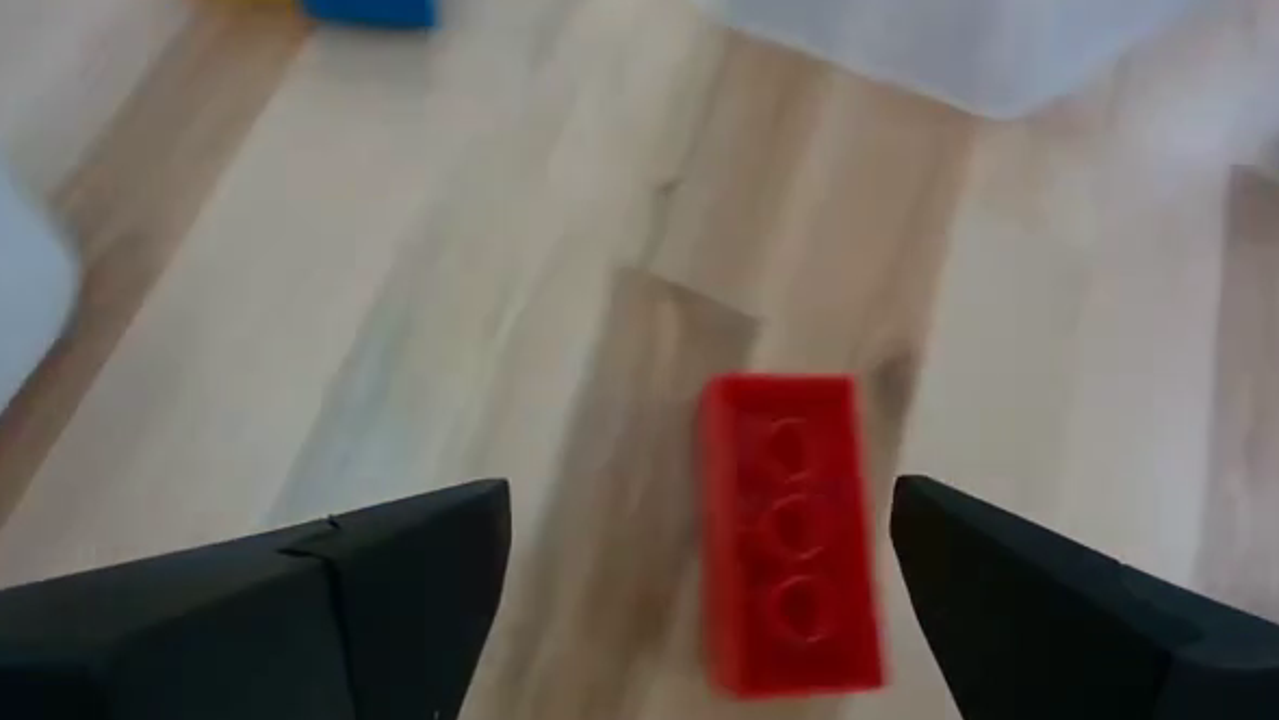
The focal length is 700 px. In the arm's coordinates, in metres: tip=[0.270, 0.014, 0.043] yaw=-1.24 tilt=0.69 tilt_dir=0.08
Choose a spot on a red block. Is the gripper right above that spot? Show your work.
Red block: at (792, 532)
Where the gripper would land: (637, 544)
Error right in the image ≈ 0.029 m
Error up in the image ≈ 0.001 m
Image right, in the arm's axes = (cos(yaw), sin(yaw)) = (cos(-1.24), sin(-1.24)) = (0.325, -0.946)
Image up, in the arm's axes = (-sin(yaw), cos(yaw)) = (0.946, 0.325)
Move = error right × image right + error up × image up = 0.029 × (0.325, -0.946) + 0.001 × (0.946, 0.325) = (0.010, -0.027) m
New position = tip + move = (0.270, 0.014) + (0.010, -0.027) = (0.280, -0.013) m
Length of the move = √(0.010² + (-0.027)²) = 0.029 m
Lined up (within 0.02 m)? 0.029 ≥ 0.02, so no
